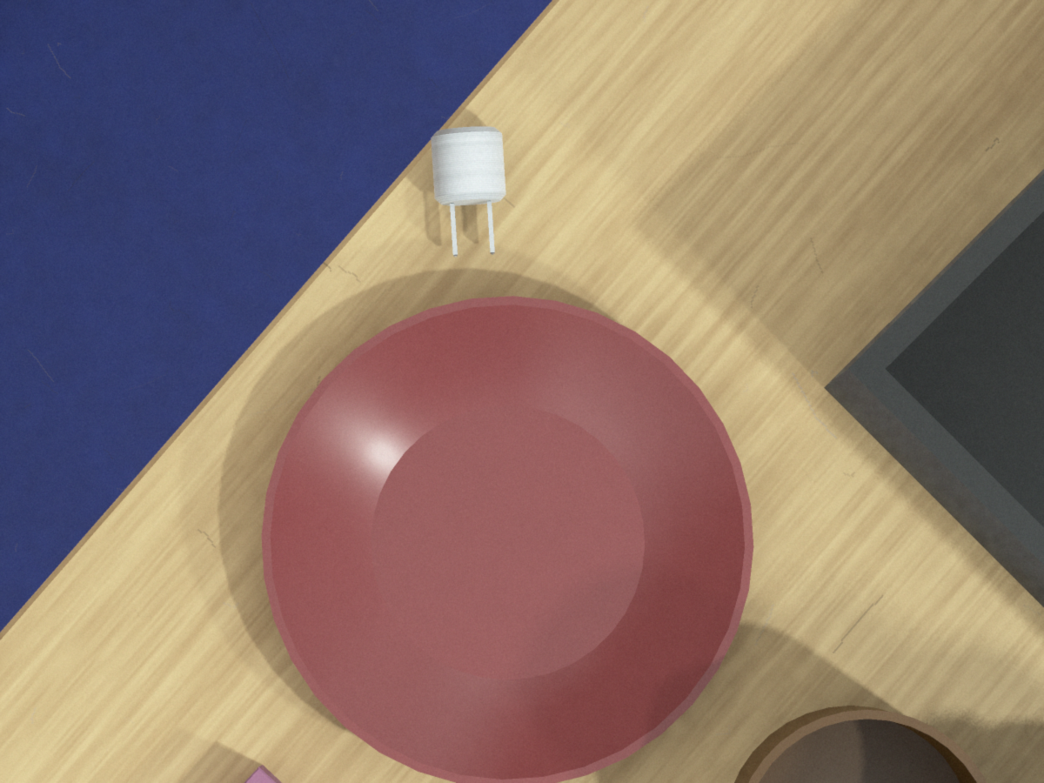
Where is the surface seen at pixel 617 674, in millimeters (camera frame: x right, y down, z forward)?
(32, 96, 1595)

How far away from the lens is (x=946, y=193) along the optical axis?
1613 millimetres

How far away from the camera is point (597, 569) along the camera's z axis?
1603 millimetres

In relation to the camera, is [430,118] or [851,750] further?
[430,118]

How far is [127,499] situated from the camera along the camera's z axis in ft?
5.275

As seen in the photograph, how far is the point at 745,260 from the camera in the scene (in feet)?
5.289

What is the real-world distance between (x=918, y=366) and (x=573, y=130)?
0.472 ft

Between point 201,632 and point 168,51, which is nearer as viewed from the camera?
point 201,632

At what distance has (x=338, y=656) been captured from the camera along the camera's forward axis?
1588 mm

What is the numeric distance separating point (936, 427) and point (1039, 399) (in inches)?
4.98

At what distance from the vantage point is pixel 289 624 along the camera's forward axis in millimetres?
1582

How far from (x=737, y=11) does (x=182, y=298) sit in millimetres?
895

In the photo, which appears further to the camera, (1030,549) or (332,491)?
(332,491)

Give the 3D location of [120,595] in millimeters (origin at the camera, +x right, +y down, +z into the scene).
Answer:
(-138, 70, 1606)

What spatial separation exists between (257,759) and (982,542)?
259mm

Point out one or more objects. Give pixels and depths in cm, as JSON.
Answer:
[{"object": "plug", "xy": [468, 170], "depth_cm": 158.8}]

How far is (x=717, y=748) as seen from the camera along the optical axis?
5.261ft

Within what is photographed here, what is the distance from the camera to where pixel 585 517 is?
1604 mm
